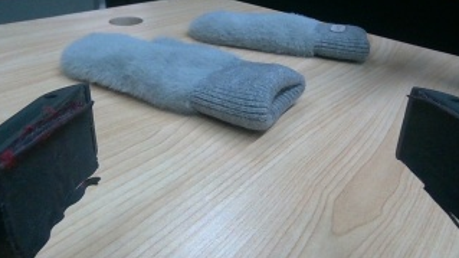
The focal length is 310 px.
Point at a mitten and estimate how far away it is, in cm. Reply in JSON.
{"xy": [186, 77], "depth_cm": 24.9}
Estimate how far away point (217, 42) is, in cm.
39.0
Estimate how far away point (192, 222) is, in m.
0.156
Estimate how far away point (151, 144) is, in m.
0.211
